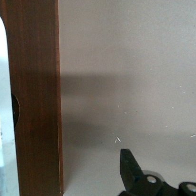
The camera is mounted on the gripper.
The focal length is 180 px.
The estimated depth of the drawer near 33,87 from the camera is 8 inches.
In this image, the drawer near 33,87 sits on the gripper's left.
